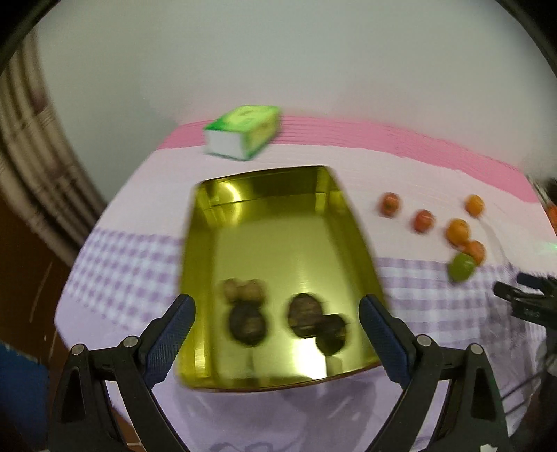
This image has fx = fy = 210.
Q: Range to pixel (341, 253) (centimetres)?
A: Roughly 23.8 cm.
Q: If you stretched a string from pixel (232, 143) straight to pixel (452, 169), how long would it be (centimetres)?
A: Roughly 46.9 cm.
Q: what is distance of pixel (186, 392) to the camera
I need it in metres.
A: Roughly 0.152 m.
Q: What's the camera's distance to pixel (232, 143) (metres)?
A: Roughly 0.343 m.
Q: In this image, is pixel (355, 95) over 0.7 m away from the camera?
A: No.
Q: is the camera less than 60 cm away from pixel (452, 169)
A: Yes.
